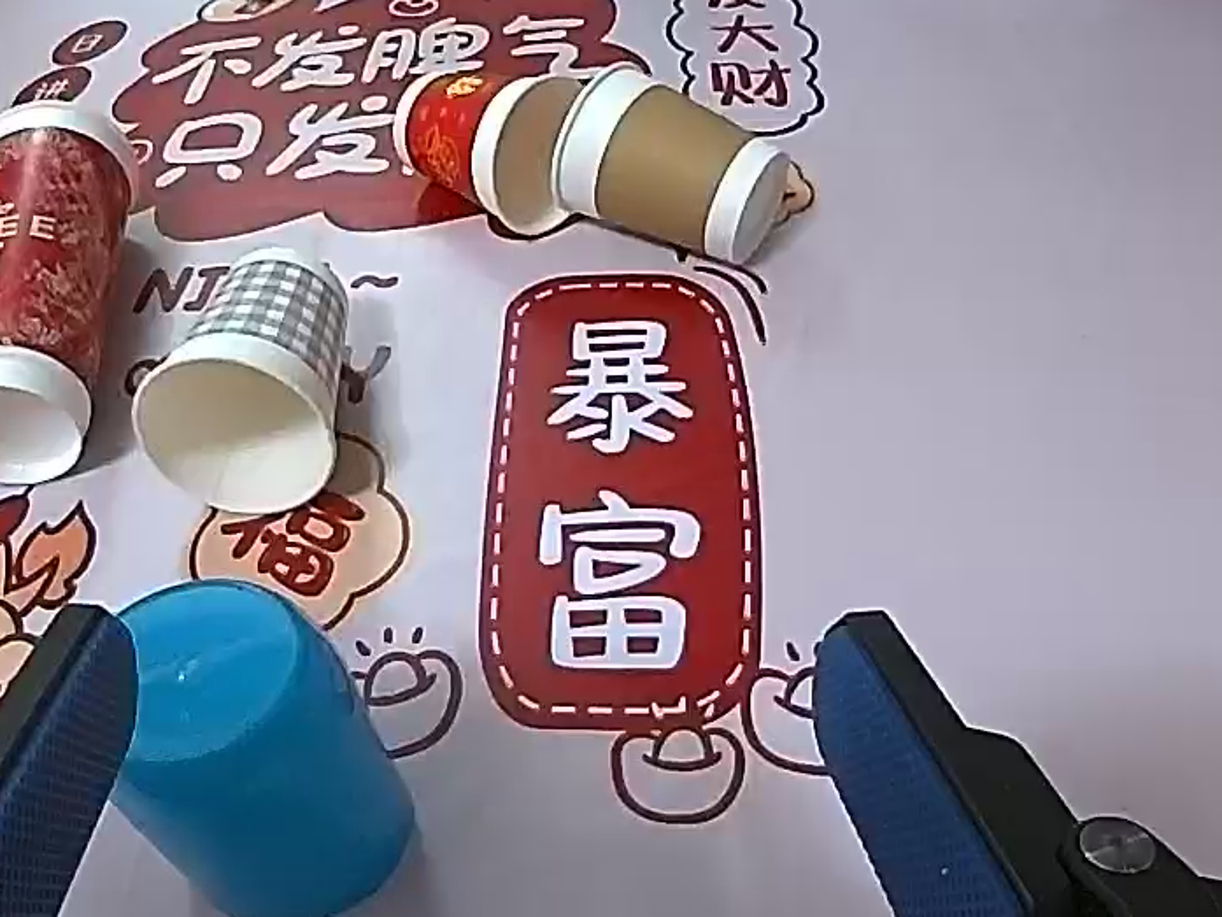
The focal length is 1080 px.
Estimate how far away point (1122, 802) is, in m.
0.263
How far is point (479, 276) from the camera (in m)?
0.469
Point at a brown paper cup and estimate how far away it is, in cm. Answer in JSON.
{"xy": [646, 160], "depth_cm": 43.3}
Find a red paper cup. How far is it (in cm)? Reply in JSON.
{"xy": [479, 135], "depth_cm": 45.2}
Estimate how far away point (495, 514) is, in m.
0.376
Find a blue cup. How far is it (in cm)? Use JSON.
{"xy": [255, 777], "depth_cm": 22.3}
